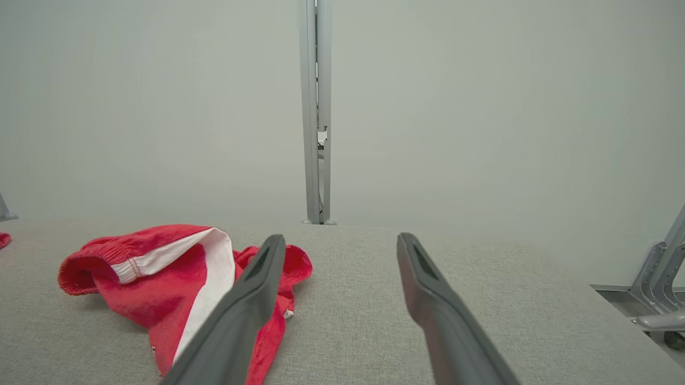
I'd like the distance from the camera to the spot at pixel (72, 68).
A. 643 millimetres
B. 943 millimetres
A
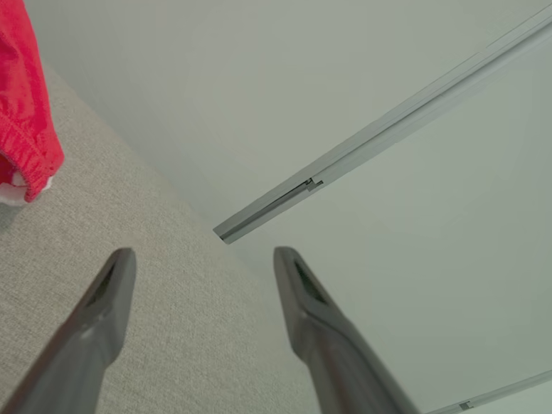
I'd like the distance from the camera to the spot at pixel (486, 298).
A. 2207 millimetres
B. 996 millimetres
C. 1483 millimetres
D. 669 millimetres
B
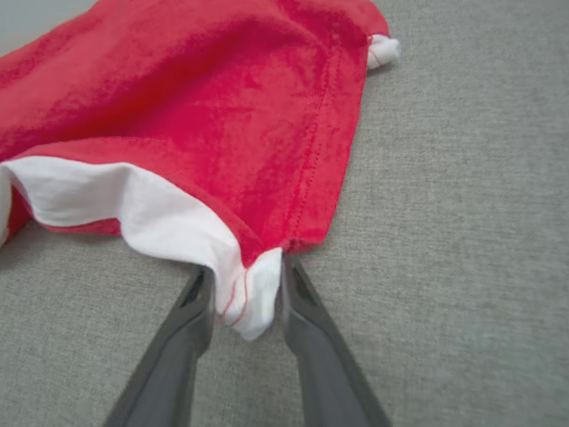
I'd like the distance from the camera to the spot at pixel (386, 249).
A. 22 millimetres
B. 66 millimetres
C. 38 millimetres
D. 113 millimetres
D
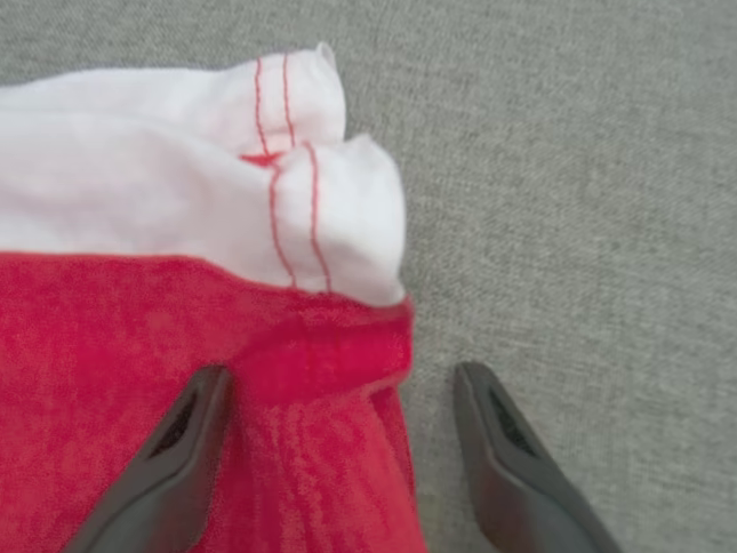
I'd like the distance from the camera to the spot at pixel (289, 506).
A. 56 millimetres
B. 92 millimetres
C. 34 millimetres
B
